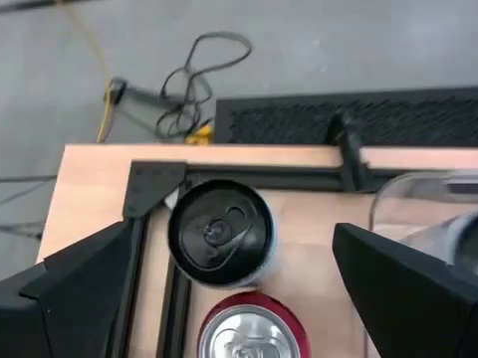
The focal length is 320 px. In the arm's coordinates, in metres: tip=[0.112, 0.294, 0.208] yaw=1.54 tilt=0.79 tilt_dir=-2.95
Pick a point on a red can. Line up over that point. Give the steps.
Red can: pixel (252, 328)
Spot straight below the gripper: (248, 263)
Gap right in the picture ≈ -0.003 m
Gap up in the picture ≈ -0.029 m
Picture right, in the arm's axes = (cos(yaw), sin(yaw)) = (cos(1.54), sin(1.54)) = (0.031, 1.000)
Picture up, in the arm's axes = (-sin(yaw), cos(yaw)) = (-1.000, 0.031)
Move = gap right * picture right + gap up * picture up = -0.003 * (0.031, 1.000) + (-0.029) * (-1.000, 0.031) = (0.029, -0.004) m
Goal = tip + move = (0.112, 0.294) + (0.029, -0.004) = (0.141, 0.290) m
Distance to move = sqrt(0.029^2 + (-0.004)^2) = 0.029 m
Lined up before moving (within 0.02 m)? 0.029 >= 0.02, so no
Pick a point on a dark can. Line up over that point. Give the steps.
Dark can: pixel (220, 231)
Spot straight below the gripper: (248, 263)
Gap right in the picture ≈ -0.014 m
Gap up in the picture ≈ 0.017 m
Picture right, in the arm's axes = (cos(yaw), sin(yaw)) = (cos(1.54), sin(1.54)) = (0.031, 1.000)
Picture up, in the arm's axes = (-sin(yaw), cos(yaw)) = (-1.000, 0.031)
Move = gap right * picture right + gap up * picture up = -0.014 * (0.031, 1.000) + 0.017 * (-1.000, 0.031) = (-0.017, -0.013) m
Goal = tip + move = (0.112, 0.294) + (-0.017, -0.013) = (0.095, 0.281) m
Distance to move = sqrt((-0.017)^2 + (-0.013)^2) = 0.021 m
Lined up before moving (within 0.02 m)? 0.021 >= 0.02, so no
